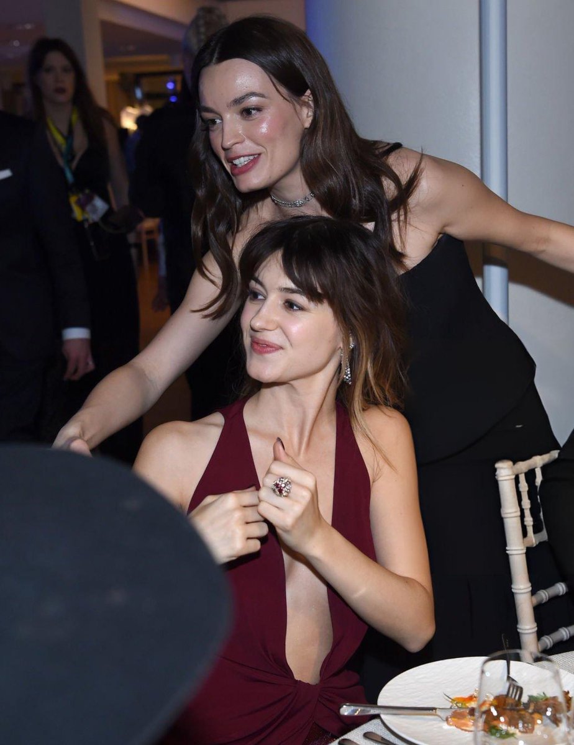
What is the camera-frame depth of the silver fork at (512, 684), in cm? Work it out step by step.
Edges: (505, 635), (511, 698)
Real size across the line of sight: about 6.9 cm
Apparent size = sqrt((511 - 505)^2 + (698 - 635)^2) = 63 px
Focal length: about 950 px
Distance from the camera = focal length * real size / apparent size = 950 * 6.9 / 63 = 104.0 cm
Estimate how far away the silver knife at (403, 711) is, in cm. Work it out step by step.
Edges: (339, 710), (453, 712)
Real size across the line of sight: about 14.3 cm
Apparent size = sqrt((453 - 339)^2 + (712 - 710)^2) = 114 px
Distance from the camera = focal length * real size / apparent size = 950 * 14.3 / 114 = 119.2 cm
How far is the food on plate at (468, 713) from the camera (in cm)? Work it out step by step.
Edges: (445, 718), (573, 721)
Real size across the line of sight: about 13.7 cm
Apparent size = sqrt((573 - 445)^2 + (721 - 718)^2) = 128 px
Distance from the camera = focal length * real size / apparent size = 950 * 13.7 / 128 = 101.7 cm
